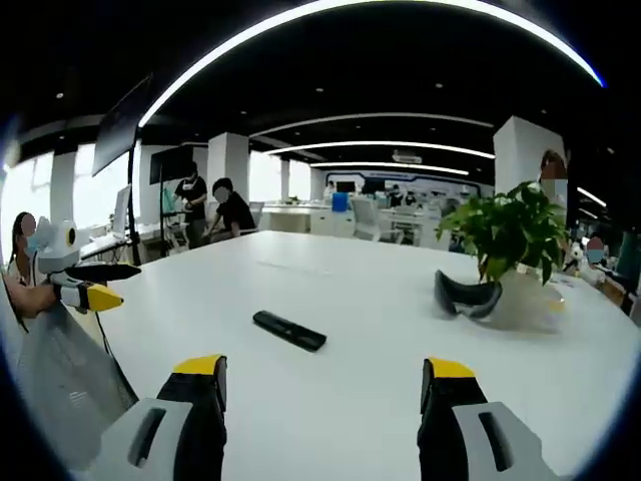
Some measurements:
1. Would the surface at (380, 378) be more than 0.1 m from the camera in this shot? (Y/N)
Y.
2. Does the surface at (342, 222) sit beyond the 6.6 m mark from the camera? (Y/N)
N.
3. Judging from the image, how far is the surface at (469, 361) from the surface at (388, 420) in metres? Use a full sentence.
The estimated distance from the surface at (388, 420) to the surface at (469, 361) is 0.182 m.
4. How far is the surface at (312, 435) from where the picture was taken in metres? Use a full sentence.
In camera coordinates, the surface at (312, 435) has a depth of 0.168 m.
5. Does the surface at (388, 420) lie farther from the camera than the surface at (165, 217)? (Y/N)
N.
